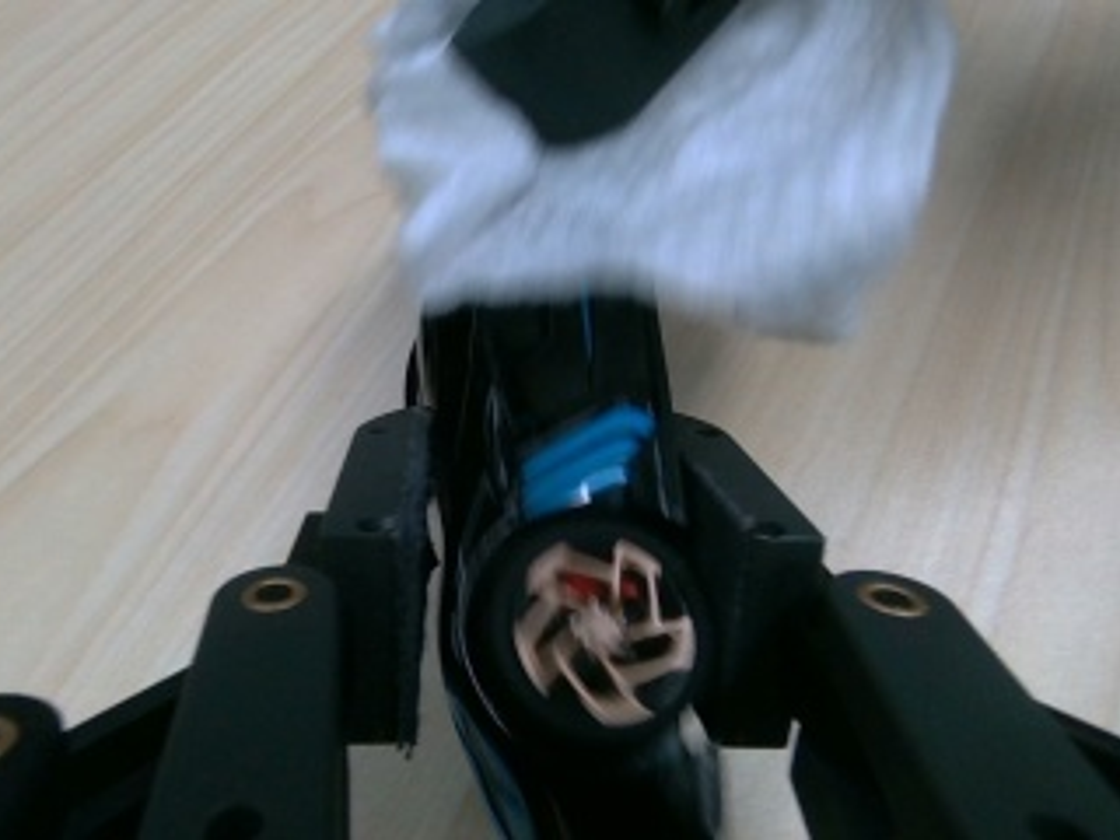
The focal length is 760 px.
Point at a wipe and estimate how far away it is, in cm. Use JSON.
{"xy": [733, 208], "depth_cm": 8.8}
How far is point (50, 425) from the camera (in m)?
0.174
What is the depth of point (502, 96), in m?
0.089
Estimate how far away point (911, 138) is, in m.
0.085
